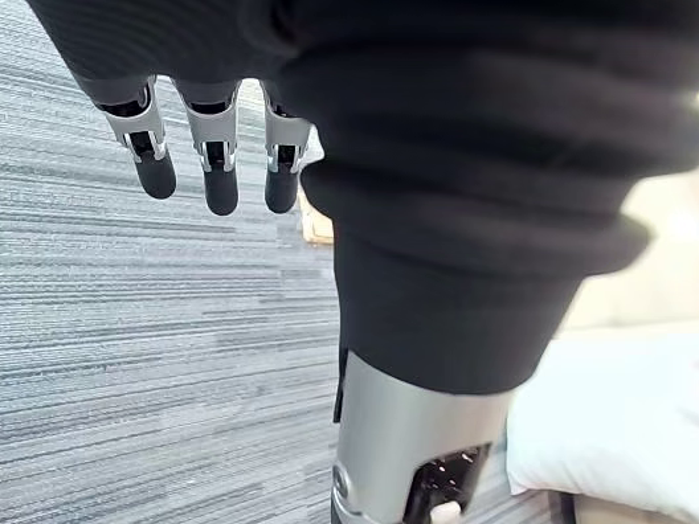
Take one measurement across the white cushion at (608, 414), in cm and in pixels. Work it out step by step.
True size ~ 40.5 cm
Endpoints: (608, 339), (608, 499)
Size in pixels = 499 - 339 = 160 px
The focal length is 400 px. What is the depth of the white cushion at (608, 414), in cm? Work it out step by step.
Depth = focal length * true size / size in pixels = 400 * 40.5 / 160 = 101.2 cm
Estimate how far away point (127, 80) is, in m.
0.096
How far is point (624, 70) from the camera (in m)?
0.045
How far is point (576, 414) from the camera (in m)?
1.028
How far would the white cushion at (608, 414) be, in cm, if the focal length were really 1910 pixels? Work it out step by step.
Depth = focal length * true size / size in pixels = 1910 * 40.5 / 160 = 483.5 cm
